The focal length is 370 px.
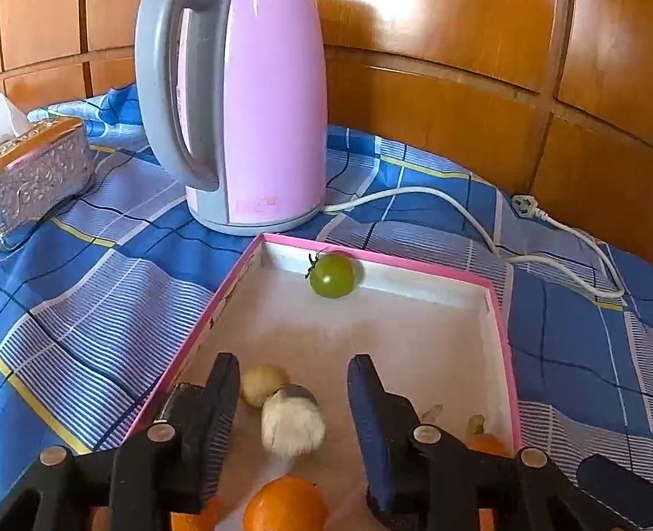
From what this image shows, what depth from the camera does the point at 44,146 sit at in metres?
0.295

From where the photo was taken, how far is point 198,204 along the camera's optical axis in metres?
0.317

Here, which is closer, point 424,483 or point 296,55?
point 424,483

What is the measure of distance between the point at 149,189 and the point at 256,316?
24.0cm

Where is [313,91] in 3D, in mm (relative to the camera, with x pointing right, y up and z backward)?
(-8, 147, -286)

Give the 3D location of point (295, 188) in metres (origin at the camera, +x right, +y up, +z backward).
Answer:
(-0.027, 0.068, -0.318)

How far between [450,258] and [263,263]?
0.535 feet

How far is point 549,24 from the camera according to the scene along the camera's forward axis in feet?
1.024

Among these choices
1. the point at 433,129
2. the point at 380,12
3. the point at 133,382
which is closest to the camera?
the point at 133,382

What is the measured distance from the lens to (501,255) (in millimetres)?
357

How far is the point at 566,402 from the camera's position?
0.217 m

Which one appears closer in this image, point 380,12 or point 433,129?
point 380,12

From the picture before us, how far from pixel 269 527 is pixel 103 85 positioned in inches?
28.21

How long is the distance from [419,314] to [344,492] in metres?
0.144

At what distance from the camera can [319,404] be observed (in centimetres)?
19.9

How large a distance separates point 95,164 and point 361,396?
19.23 inches

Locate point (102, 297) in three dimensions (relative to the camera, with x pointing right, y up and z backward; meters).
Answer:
(-0.175, -0.025, -0.247)

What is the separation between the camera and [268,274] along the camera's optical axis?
28.0 cm

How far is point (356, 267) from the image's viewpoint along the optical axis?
0.279 m

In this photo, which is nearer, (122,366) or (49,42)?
(122,366)

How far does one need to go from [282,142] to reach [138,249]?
158 millimetres

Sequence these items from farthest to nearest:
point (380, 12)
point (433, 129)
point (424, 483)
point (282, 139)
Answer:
1. point (433, 129)
2. point (380, 12)
3. point (282, 139)
4. point (424, 483)

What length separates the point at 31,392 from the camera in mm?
164
